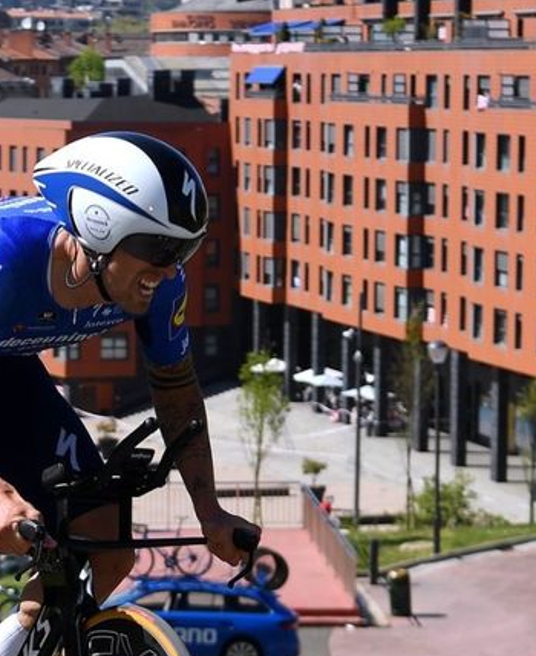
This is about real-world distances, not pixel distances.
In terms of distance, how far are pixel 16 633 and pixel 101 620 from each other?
352mm

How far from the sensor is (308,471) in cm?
7518

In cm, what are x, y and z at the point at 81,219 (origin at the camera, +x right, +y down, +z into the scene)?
(-49, -28, 615)

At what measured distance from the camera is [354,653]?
44.4 m

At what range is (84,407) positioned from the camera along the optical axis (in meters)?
8.20

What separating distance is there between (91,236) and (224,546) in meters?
1.01

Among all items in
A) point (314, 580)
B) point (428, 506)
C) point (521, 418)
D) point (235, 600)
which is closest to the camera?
point (235, 600)

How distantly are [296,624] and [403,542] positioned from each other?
21.1 meters

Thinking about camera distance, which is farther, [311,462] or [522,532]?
[311,462]

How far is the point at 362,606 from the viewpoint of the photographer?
49885 mm

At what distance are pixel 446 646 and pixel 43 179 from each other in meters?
40.2

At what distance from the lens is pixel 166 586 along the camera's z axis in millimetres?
39917

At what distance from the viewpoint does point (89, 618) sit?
253 inches

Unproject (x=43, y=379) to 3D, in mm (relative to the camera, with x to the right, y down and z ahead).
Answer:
(-642, 149, 6721)

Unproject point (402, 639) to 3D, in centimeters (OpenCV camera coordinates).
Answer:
(263, 613, 4632)

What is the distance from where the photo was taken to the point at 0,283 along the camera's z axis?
6173mm

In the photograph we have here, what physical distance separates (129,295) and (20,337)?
32cm

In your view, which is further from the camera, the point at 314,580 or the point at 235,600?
the point at 314,580

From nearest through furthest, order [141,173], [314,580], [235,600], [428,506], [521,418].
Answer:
[141,173], [235,600], [314,580], [428,506], [521,418]

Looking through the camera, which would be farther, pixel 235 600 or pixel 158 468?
pixel 235 600

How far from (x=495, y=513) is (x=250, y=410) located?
10869mm

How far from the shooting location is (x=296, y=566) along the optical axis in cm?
5508

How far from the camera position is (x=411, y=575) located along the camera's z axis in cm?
5474
